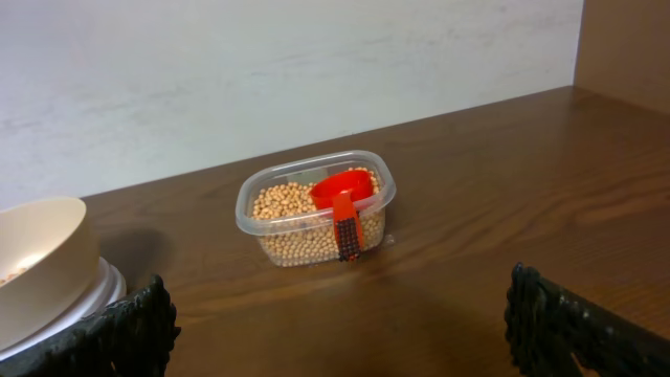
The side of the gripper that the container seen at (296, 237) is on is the left.
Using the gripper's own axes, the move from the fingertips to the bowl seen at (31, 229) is 32 cm left, 12 cm down and 23 cm forward.
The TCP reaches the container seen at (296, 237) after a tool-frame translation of 3 cm left, 11 cm down and 20 cm forward.
